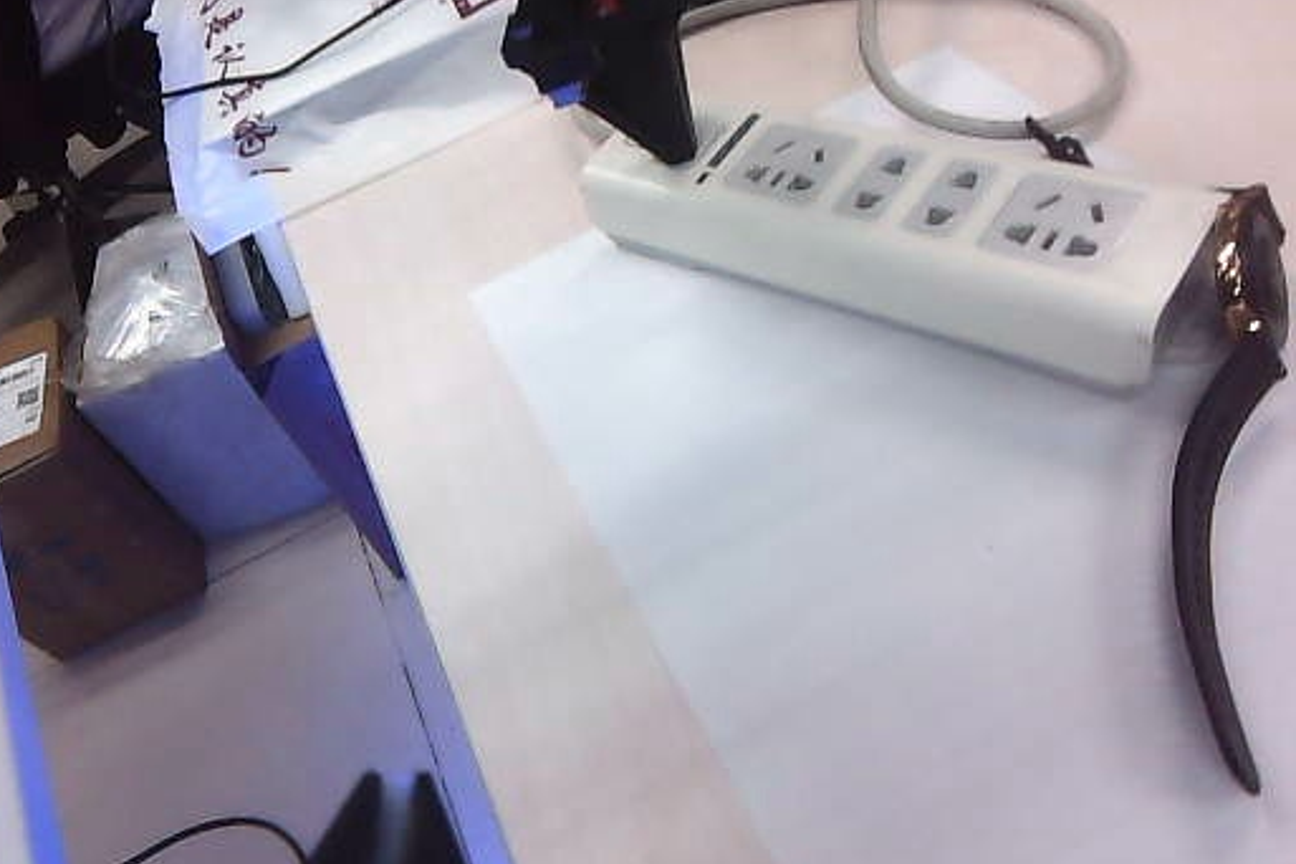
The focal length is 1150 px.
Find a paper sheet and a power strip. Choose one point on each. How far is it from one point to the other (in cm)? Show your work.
Paper sheet: pixel (882, 534), depth ≈ 31.9 cm
Power strip: pixel (1039, 261), depth ≈ 32.0 cm
Offset in the image plane ≈ 8.7 cm
Depth offset = 32.0 − 31.9 = 0.1 cm
Distance = √(offset in the image plane² + depth offset²) = √(8.7² + 0.1²) = 8.7 cm
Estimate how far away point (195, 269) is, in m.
1.41
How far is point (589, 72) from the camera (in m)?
0.36
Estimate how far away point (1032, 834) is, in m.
0.26
